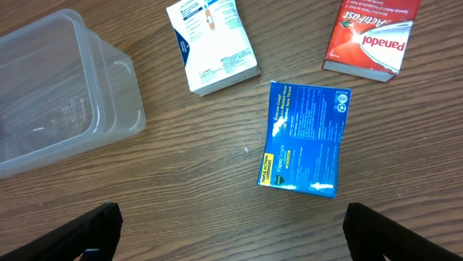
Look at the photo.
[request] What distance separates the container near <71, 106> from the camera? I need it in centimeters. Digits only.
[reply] 34.2
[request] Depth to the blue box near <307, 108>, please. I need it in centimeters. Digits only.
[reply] 24.0
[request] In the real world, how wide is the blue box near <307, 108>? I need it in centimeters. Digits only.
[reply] 7.2
